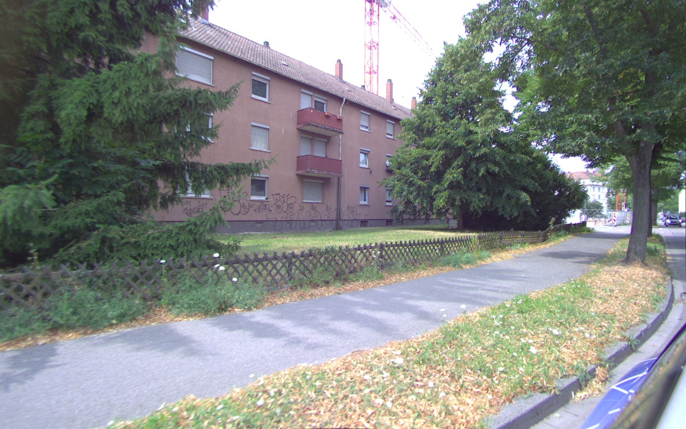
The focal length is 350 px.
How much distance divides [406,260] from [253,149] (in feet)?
45.4

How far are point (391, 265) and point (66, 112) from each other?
635 cm

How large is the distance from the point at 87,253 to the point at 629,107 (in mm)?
11030

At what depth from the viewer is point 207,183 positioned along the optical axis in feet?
30.4

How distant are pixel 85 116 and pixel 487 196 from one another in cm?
2034

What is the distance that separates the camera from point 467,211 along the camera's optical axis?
26.1m

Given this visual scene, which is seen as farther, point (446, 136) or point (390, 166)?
point (390, 166)

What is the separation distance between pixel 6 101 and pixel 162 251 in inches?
162

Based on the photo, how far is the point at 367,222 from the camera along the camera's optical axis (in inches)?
1094

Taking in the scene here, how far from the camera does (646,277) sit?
764 cm

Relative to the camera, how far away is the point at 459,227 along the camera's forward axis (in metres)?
24.1

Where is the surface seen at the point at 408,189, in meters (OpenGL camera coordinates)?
(4.51, 1.31, -22.82)

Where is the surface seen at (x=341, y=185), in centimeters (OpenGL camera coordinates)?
(20, 168, -2521)

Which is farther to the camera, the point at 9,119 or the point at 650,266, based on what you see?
the point at 650,266

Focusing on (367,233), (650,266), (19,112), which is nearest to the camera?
(19,112)

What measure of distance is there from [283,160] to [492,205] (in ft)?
41.7

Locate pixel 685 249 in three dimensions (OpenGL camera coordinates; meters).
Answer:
(14.77, -1.58, -15.07)

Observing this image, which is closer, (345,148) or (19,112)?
(19,112)

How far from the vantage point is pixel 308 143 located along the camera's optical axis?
2304cm

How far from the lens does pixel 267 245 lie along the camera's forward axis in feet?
39.7

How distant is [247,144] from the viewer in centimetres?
1948

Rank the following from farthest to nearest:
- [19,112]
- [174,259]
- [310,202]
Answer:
[310,202], [19,112], [174,259]

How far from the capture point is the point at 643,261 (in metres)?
9.26
